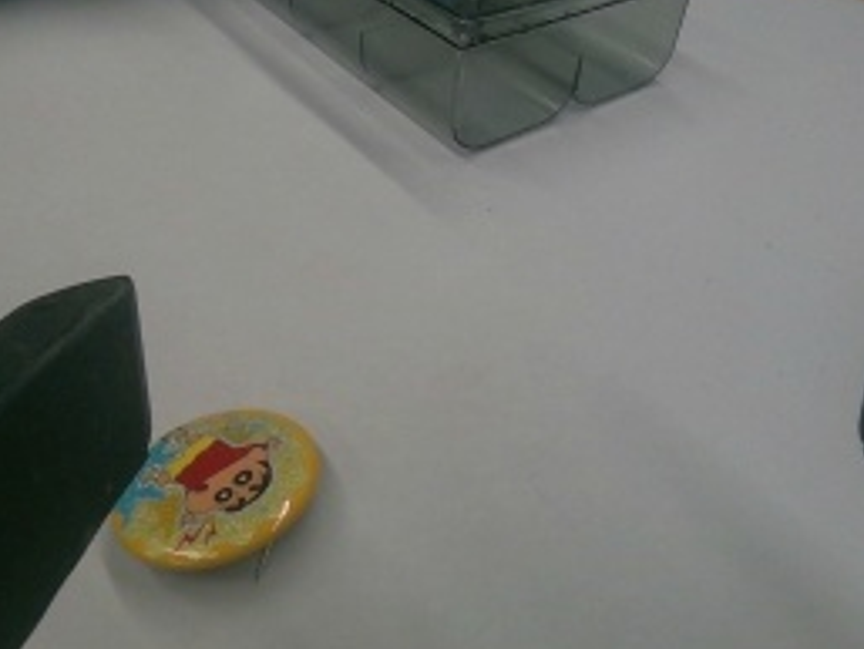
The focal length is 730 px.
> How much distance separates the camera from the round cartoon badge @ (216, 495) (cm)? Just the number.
14.9
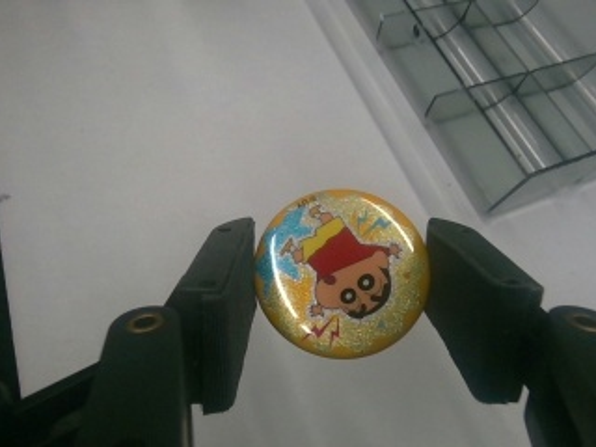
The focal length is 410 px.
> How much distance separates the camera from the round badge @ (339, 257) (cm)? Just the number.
8.5
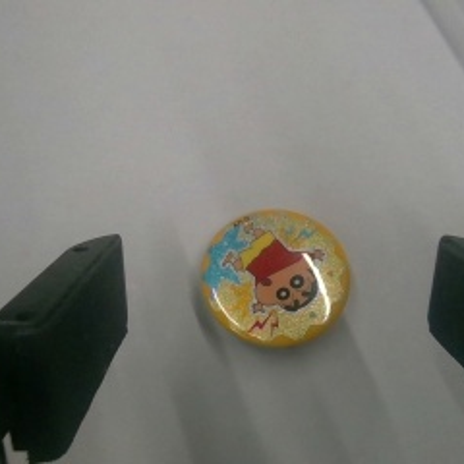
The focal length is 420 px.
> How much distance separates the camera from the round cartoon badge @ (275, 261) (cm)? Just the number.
12.3
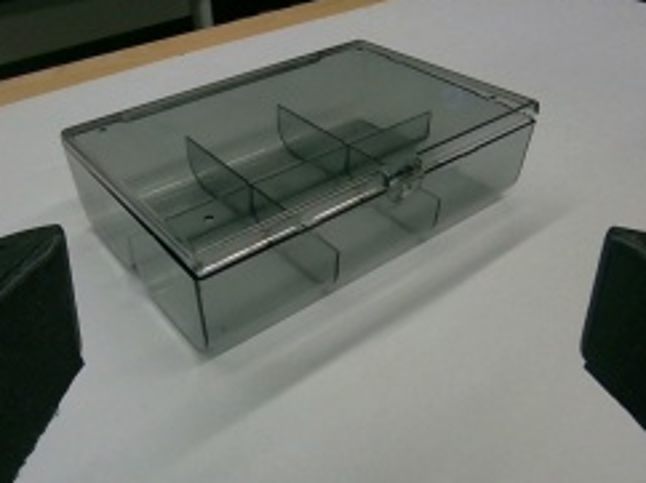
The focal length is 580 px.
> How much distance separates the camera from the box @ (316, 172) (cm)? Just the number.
30.6
